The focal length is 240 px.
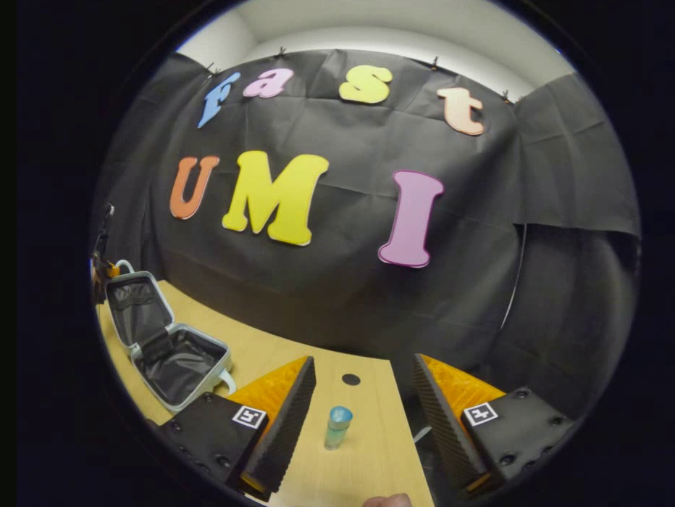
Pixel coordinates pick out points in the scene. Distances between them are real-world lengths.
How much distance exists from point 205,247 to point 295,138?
0.54 metres

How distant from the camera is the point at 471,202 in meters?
0.68

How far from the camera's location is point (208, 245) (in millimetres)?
787

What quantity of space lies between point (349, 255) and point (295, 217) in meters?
0.23

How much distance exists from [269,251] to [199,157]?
51.8 centimetres

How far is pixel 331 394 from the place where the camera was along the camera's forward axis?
0.53 m

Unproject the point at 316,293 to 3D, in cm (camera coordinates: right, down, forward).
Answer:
(-7.2, 14.7, 77.9)

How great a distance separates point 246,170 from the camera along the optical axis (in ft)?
2.49

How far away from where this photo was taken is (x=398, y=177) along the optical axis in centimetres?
69.2

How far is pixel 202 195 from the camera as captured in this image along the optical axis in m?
0.76

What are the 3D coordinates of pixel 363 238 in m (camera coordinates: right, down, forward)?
(0.080, -0.055, 0.724)

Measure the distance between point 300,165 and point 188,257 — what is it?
0.57 meters

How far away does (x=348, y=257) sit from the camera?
0.74 meters

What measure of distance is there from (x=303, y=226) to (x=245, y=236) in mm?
216

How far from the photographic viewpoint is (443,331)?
2.371 ft

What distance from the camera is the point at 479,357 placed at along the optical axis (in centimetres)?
71.7

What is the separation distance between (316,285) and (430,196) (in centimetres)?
48.4

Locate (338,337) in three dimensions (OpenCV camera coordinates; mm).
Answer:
(0, 333, 792)
